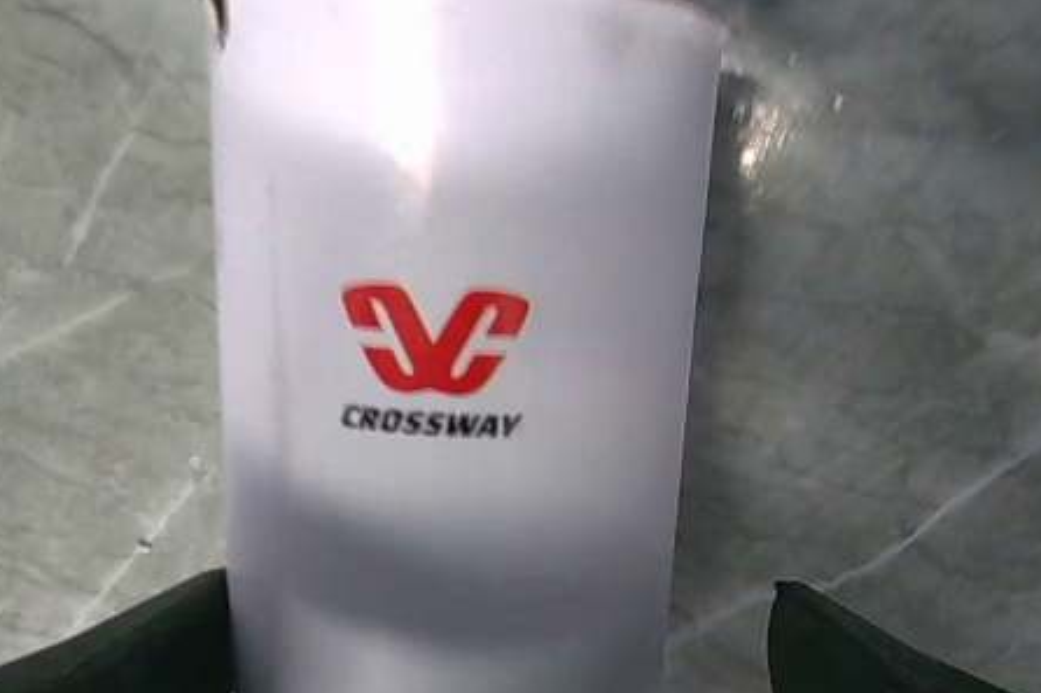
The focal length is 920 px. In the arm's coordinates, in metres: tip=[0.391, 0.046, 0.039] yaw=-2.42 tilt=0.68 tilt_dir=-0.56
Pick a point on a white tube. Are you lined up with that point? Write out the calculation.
White tube: pixel (463, 152)
Going straight down, the gripper lands at: (504, 592)
Offset right in the image ≈ 0.007 m, ignoring height (the point only appears left of the landing spot because of the viewpoint)
Offset up in the image ≈ 0.063 m
Image right, in the arm's axes = (cos(yaw), sin(yaw)) = (cos(-2.42), sin(-2.42)) = (-0.751, -0.661)
Image up, in the arm's axes = (-sin(yaw), cos(yaw)) = (0.661, -0.751)
Move = offset right × image right + offset up × image up = 0.007 × (-0.751, -0.661) + 0.063 × (0.661, -0.751) = (0.036, -0.052) m
Goal = tip + move = (0.391, 0.046) + (0.036, -0.052) = (0.427, -0.006) m
Length of the move = √(0.036² + (-0.052)²) = 0.063 m
Lined up (within 0.02 m)? 0.063 ≥ 0.02, so no
